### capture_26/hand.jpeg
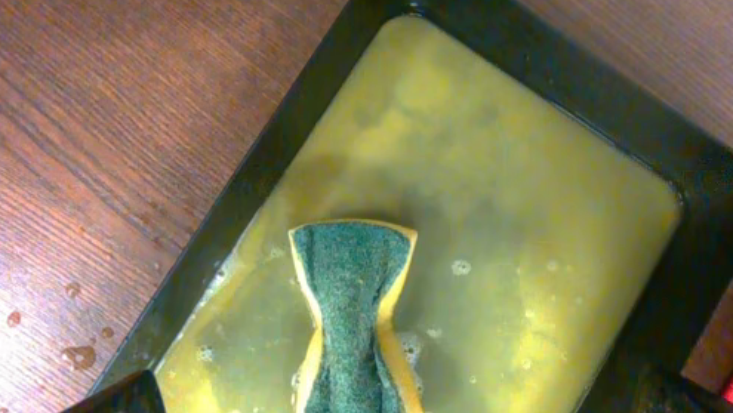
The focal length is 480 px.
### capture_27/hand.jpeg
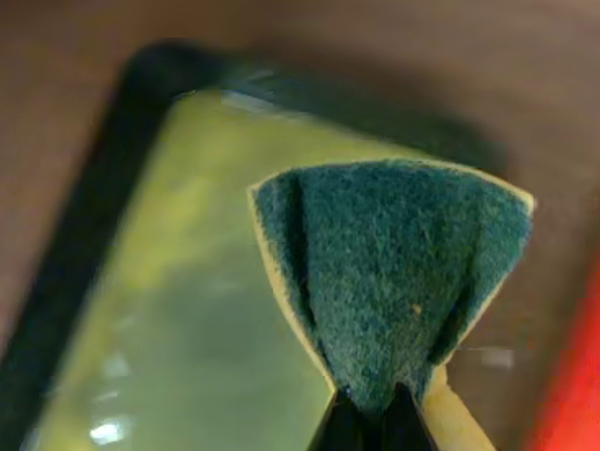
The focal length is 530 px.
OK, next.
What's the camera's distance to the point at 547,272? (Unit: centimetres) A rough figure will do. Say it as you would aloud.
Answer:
twenty-four centimetres
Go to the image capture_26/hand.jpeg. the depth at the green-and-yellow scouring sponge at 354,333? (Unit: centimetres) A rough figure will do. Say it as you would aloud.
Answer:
eighteen centimetres
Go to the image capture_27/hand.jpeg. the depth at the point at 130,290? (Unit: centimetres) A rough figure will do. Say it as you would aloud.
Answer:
twenty-nine centimetres
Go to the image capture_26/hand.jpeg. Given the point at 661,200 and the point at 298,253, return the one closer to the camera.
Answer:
the point at 298,253
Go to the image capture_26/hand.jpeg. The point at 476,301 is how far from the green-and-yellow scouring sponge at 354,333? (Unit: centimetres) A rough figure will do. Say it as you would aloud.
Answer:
six centimetres
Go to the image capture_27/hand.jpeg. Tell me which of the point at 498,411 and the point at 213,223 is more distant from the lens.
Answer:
the point at 213,223
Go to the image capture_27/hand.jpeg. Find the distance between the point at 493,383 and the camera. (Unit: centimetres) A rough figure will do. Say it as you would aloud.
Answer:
twenty-three centimetres
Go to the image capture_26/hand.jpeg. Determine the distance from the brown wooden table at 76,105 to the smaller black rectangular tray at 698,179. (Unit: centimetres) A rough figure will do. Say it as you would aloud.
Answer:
twenty-eight centimetres
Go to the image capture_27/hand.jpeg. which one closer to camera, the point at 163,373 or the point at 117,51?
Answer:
the point at 163,373
